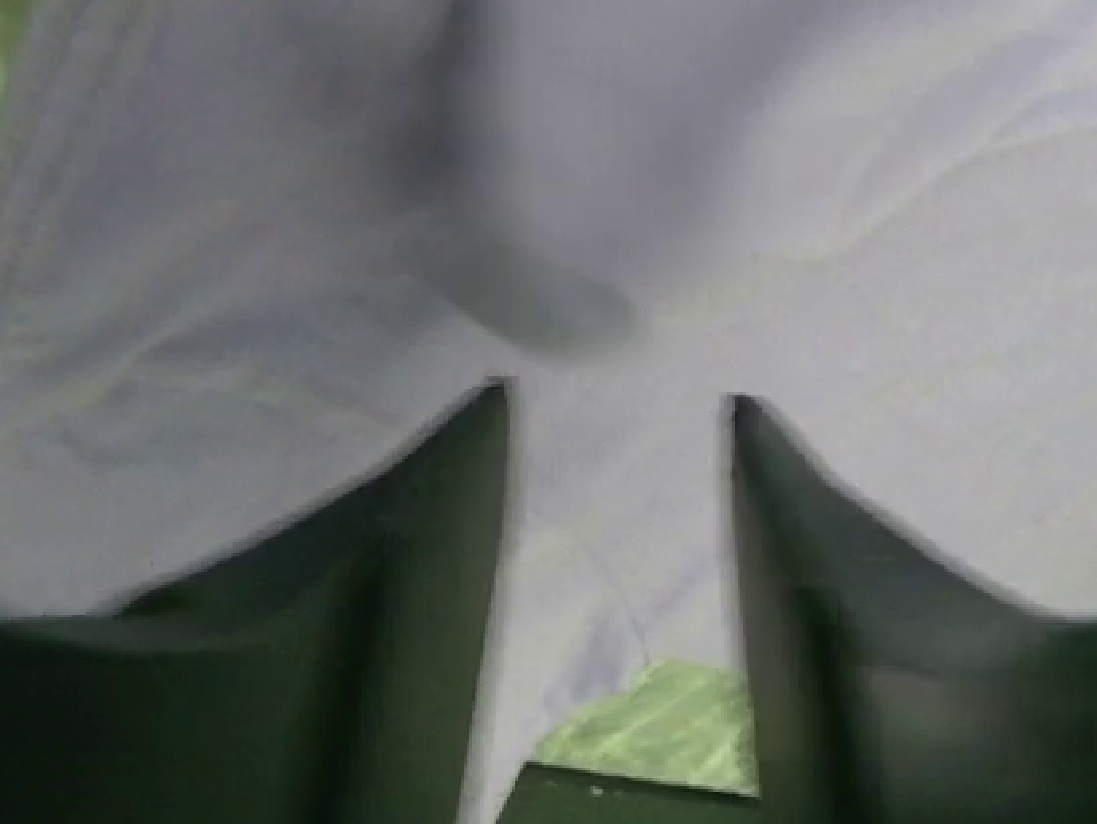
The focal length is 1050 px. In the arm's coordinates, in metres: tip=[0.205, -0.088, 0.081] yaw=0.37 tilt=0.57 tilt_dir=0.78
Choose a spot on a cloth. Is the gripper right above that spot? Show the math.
Cloth: pixel (830, 33)
Going straight down, the gripper lands at: (432, 168)
Offset right in the picture ≈ 0.091 m
Offset up in the picture ≈ 0.009 m
Picture right, in the arm's axes = (cos(yaw), sin(yaw)) = (cos(0.37), sin(0.37)) = (0.932, 0.362)
Picture up, in the arm's axes = (-sin(yaw), cos(yaw)) = (-0.362, 0.932)
Move = offset right × picture right + offset up × picture up = 0.091 × (0.932, 0.362) + 0.009 × (-0.362, 0.932) = (0.082, 0.041) m
Goal = tip + move = (0.205, -0.088) + (0.082, 0.041) = (0.287, -0.047) m
Length of the move = √(0.082² + 0.041²) = 0.092 m
Lined up (within 0.02 m)? 0.092 ≥ 0.02, so no
